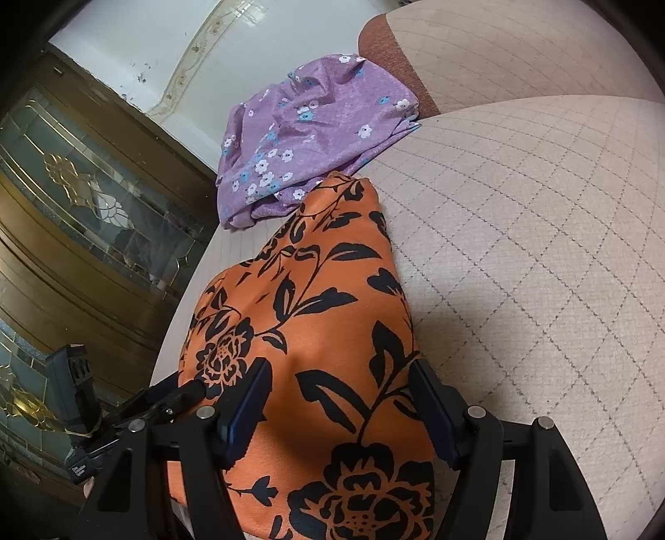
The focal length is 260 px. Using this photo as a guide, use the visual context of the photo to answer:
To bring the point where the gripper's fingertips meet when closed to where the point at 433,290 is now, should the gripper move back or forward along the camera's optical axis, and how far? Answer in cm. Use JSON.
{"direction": "forward", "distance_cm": 4.4}

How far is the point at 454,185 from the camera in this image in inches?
8.28

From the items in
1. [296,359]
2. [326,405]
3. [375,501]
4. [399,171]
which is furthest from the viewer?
[399,171]

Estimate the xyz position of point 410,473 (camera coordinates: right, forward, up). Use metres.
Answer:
(0.033, 0.091, -0.082)

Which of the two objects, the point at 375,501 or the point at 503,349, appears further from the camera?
the point at 503,349

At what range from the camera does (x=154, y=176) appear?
753 millimetres

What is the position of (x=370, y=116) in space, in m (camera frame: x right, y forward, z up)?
(0.051, 0.321, 0.267)

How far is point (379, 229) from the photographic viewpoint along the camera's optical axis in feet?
0.599

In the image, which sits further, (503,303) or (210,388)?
(210,388)

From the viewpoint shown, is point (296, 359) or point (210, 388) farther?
point (210, 388)

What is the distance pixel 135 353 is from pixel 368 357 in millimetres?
965

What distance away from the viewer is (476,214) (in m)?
0.179

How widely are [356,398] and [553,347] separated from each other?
0.115 meters

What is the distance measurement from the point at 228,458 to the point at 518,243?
20.2 centimetres

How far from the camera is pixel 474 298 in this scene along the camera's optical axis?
151 mm

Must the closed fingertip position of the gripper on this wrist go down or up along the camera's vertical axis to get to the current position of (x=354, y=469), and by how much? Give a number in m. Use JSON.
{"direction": "down", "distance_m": 0.048}

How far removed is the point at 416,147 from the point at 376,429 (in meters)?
0.324

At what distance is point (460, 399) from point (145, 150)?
1.201 m

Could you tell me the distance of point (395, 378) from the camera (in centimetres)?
12.2

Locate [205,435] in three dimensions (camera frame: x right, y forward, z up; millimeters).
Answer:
(-40, 61, -44)

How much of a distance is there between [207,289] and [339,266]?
17.2 cm

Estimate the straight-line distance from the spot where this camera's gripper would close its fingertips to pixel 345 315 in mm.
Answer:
26

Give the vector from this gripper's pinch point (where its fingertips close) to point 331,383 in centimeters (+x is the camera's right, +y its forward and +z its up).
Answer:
(-0.4, -0.6, -1.0)

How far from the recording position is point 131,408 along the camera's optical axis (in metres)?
0.179

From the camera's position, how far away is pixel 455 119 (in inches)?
10.80

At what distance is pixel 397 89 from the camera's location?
301 mm

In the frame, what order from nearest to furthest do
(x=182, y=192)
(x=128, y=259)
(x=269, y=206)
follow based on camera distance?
(x=269, y=206) → (x=128, y=259) → (x=182, y=192)
